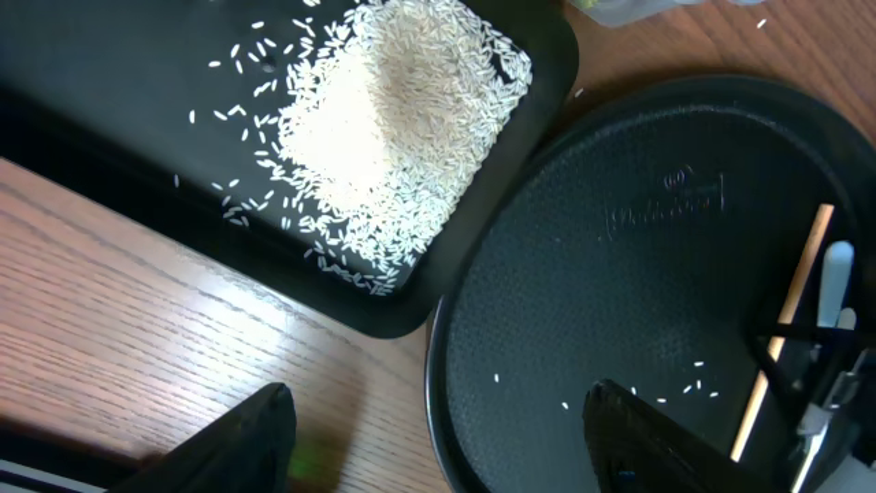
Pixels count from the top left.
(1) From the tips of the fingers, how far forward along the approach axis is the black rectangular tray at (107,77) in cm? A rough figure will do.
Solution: 16 cm
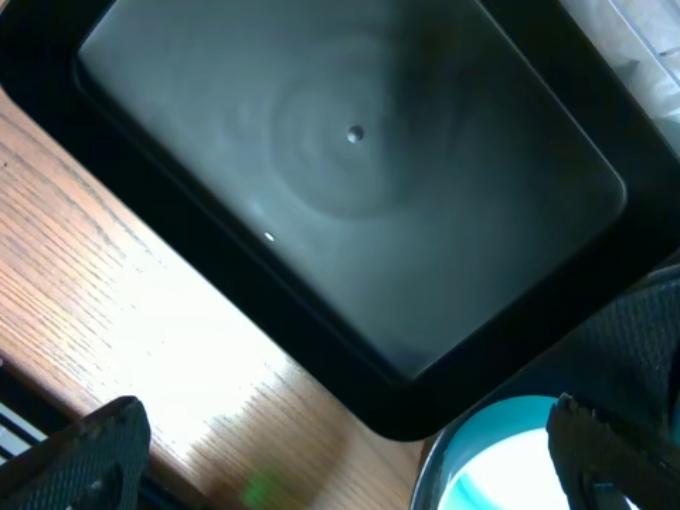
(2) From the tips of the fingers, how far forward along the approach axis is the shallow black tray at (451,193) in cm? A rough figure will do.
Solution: 16 cm
